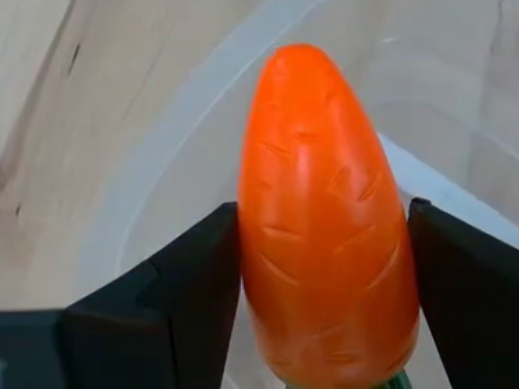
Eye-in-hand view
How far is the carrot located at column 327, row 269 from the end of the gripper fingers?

2.8 centimeters.

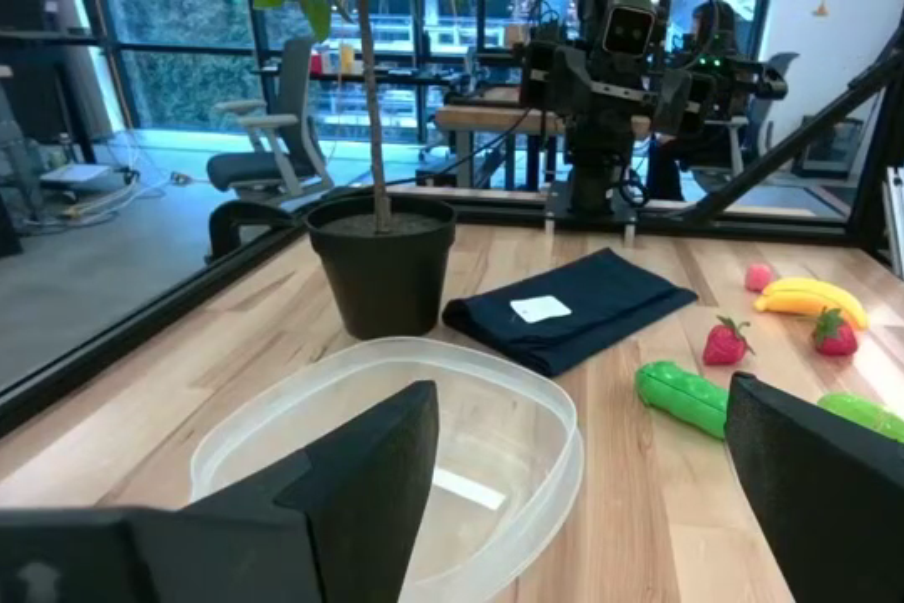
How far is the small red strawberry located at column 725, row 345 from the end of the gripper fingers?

35.5 centimeters.

